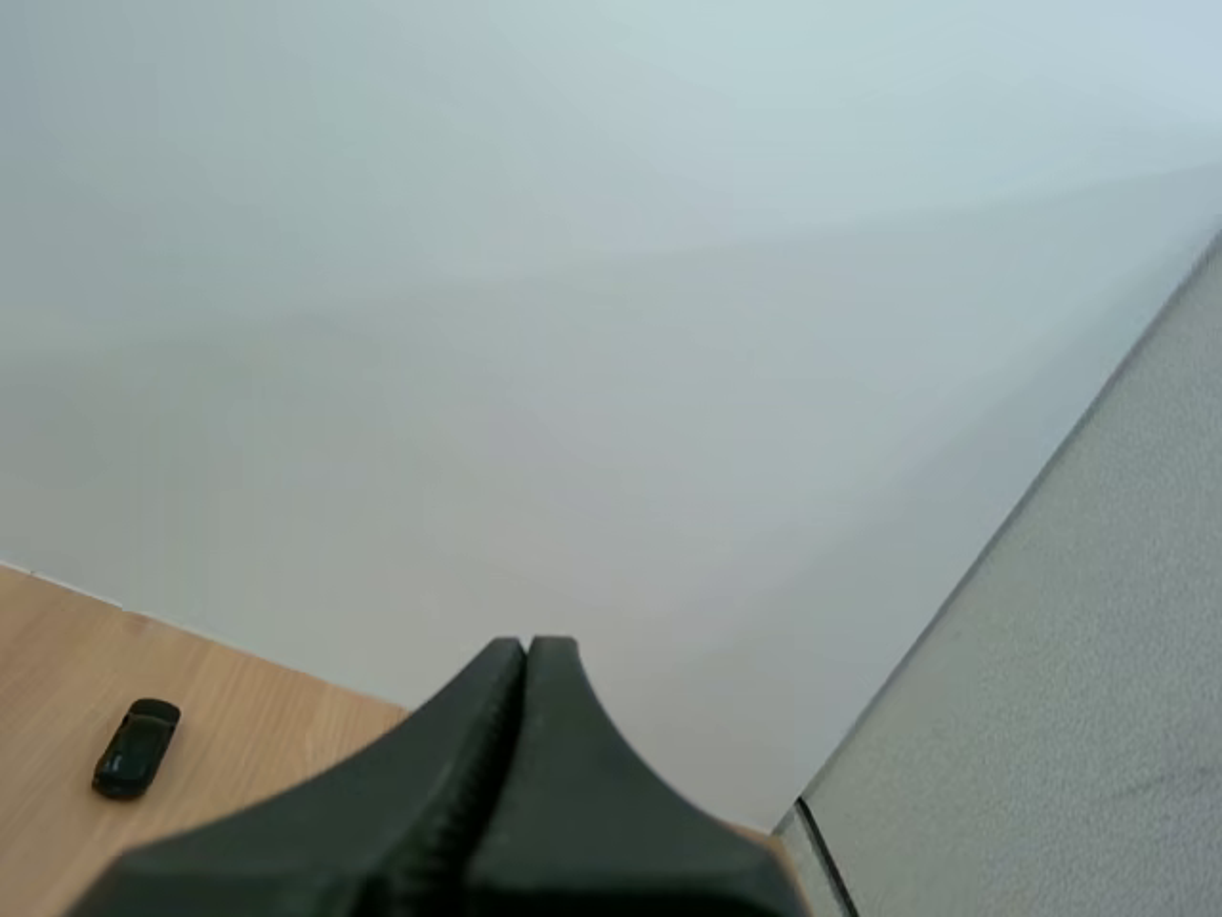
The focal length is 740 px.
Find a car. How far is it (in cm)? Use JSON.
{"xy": [134, 747], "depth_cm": 39.3}
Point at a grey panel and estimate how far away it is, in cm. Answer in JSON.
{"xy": [1070, 726], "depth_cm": 45.9}
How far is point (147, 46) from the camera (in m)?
0.385
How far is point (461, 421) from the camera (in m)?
0.481
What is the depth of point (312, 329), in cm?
45.0
